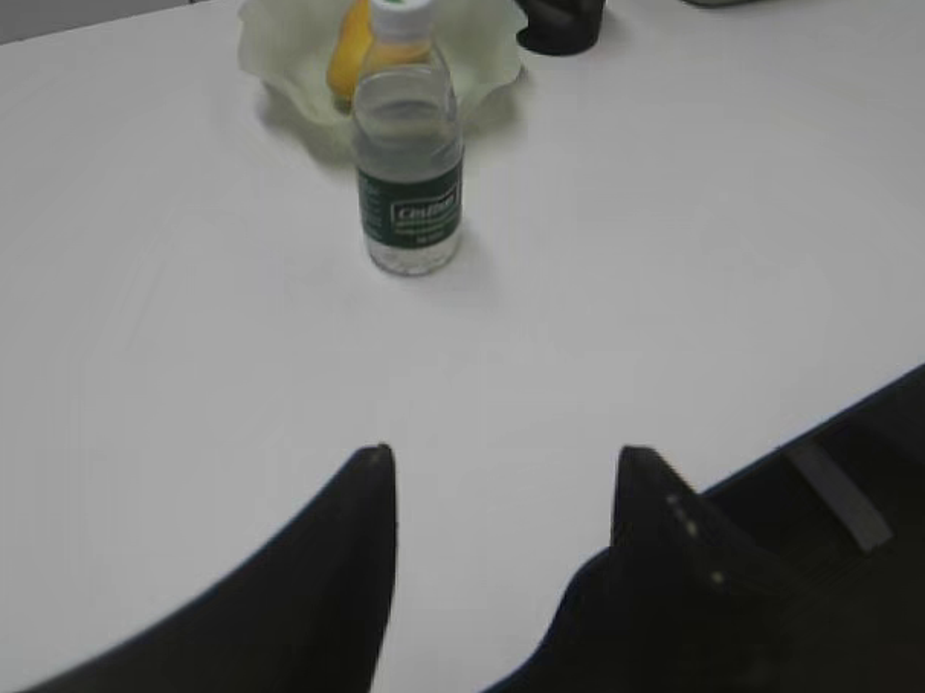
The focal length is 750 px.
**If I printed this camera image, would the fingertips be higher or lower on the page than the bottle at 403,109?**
Lower.

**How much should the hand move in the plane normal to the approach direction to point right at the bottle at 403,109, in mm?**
47 mm to the left and 30 mm up.

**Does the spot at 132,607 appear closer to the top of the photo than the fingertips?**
No.

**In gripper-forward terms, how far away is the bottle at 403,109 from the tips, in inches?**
11.4 in.

